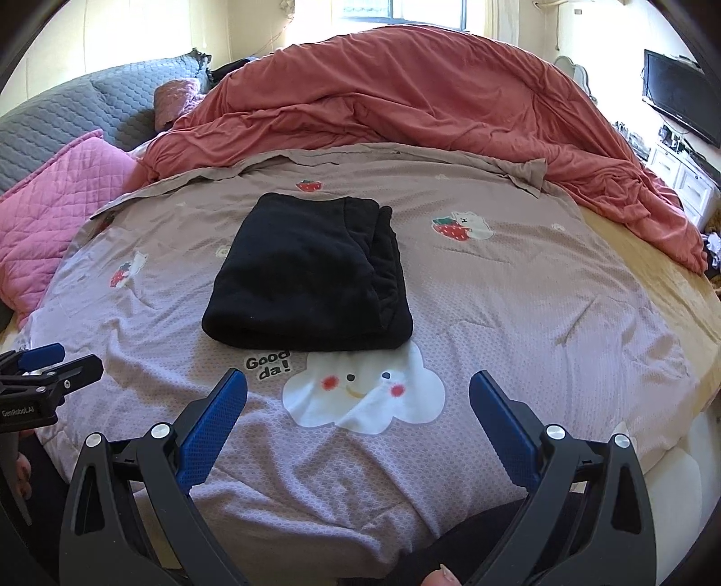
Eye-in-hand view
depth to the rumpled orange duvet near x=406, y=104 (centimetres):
59.5
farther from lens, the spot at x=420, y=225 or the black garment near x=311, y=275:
spot at x=420, y=225
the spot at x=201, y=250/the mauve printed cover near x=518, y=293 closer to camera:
mauve printed cover near x=518, y=293
